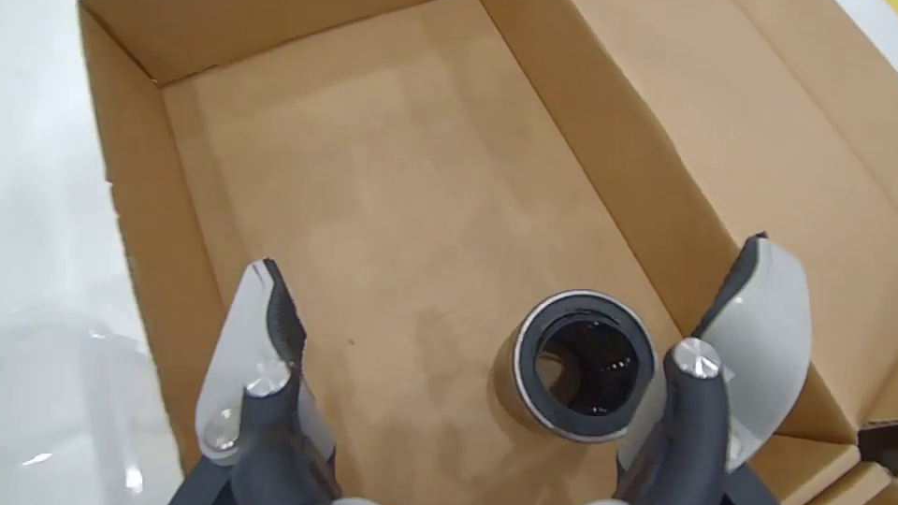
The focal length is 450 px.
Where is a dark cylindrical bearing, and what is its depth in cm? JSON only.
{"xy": [576, 367], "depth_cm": 20.4}
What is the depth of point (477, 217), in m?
0.242
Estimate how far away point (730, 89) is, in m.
0.243
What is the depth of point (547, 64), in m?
0.251
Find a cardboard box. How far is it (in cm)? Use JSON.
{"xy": [456, 103], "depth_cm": 26.4}
